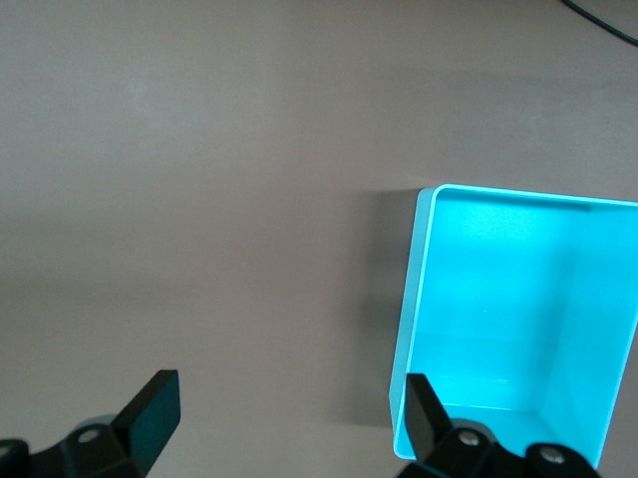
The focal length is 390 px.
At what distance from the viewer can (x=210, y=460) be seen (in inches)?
22.43

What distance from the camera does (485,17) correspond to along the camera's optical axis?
0.45 metres

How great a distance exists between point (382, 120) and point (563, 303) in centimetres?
34.5

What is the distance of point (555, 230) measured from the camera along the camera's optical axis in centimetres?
49.6

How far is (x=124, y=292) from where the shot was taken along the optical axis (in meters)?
0.52

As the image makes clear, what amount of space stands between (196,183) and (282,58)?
0.610 ft

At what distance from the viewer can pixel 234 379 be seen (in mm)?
543

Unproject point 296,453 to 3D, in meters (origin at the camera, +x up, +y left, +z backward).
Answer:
(-0.315, 0.037, -0.566)

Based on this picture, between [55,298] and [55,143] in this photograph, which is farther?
[55,298]

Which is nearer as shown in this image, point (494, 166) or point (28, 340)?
point (494, 166)

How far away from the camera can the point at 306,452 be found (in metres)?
0.57

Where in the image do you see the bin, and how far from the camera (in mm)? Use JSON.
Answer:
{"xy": [411, 300], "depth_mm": 453}

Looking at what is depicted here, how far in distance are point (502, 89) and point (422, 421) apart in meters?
0.46

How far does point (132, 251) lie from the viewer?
507mm

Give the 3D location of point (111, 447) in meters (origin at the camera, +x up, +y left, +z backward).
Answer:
(-0.055, 0.056, -0.102)

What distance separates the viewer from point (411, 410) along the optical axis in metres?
0.14

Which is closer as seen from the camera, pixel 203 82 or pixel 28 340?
pixel 203 82

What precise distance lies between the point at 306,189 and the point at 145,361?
33.2 centimetres
